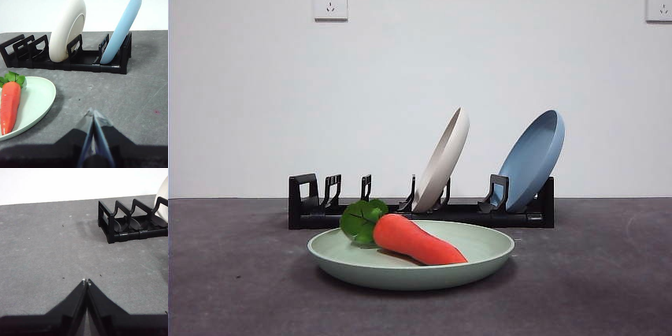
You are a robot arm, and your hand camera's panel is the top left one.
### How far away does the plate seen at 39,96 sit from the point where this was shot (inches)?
14.8

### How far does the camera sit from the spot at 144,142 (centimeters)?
23.7

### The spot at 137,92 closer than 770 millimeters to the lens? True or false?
True

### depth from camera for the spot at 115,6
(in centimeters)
69.2

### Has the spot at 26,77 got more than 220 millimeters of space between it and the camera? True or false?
True

